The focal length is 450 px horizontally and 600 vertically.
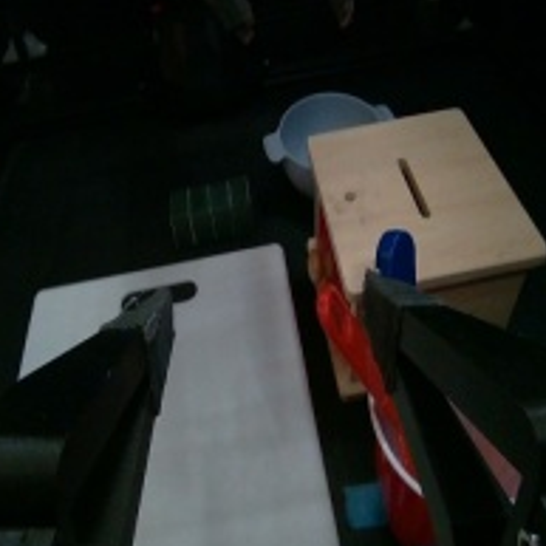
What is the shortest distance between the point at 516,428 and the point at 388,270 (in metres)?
0.21

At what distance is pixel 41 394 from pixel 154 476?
12.84 inches

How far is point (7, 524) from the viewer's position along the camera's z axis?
2.71 inches

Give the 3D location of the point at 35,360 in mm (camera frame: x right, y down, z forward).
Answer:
(-249, 69, 452)

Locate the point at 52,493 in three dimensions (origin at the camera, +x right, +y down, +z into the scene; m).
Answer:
(-0.035, 0.026, 0.068)

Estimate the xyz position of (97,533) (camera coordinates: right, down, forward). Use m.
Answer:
(-0.040, 0.045, 0.101)

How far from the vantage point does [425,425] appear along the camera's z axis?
0.12 metres

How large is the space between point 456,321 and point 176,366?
0.37 meters

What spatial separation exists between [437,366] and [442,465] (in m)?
0.02

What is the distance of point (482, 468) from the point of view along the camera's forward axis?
0.367ft

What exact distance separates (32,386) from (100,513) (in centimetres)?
3.2

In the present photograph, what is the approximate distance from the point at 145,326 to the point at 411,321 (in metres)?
0.07

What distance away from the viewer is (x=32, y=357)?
454mm

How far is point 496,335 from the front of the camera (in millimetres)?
101

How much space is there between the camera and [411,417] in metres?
0.12

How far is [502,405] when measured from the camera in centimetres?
8.1

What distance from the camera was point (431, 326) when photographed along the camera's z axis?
0.11 m

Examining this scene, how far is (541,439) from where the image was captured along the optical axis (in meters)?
0.07

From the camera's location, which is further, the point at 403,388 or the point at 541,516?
the point at 403,388
